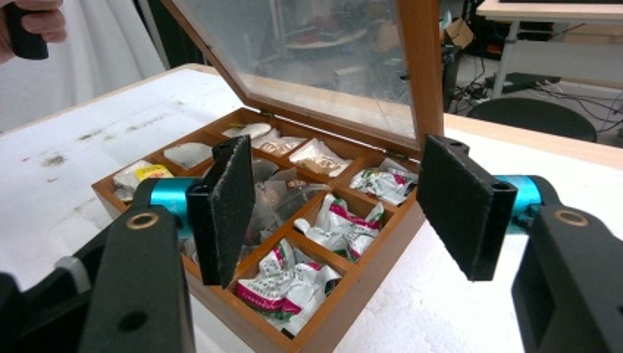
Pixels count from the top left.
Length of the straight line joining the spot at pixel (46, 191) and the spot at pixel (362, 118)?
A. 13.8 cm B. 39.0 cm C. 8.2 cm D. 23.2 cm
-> B
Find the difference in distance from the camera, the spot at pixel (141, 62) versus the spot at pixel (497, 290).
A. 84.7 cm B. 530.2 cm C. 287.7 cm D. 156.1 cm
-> D
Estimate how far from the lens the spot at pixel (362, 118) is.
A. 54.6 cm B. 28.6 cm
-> B
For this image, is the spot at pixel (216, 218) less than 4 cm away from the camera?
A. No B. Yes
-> A
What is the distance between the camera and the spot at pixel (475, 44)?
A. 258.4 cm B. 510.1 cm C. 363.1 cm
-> A
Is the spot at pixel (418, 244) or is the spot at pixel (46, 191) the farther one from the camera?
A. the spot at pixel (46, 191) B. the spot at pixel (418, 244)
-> A
